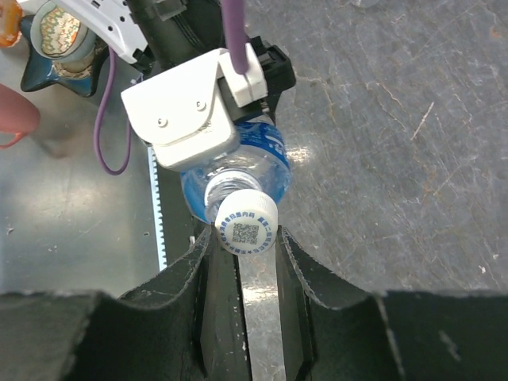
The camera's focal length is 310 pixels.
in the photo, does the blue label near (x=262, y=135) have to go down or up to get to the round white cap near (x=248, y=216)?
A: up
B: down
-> B
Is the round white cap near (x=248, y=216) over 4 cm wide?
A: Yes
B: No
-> B
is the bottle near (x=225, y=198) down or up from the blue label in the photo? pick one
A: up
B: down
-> B
